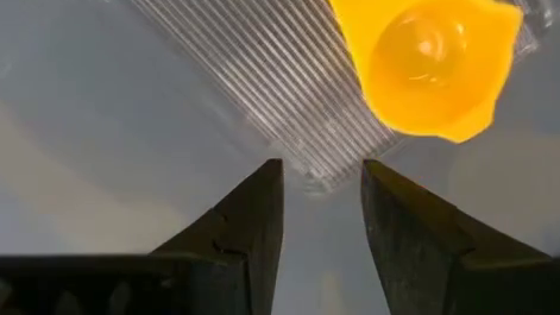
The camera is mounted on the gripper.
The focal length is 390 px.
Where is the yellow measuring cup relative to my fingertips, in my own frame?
Approximately 41 mm right, 33 mm up and 44 mm forward.
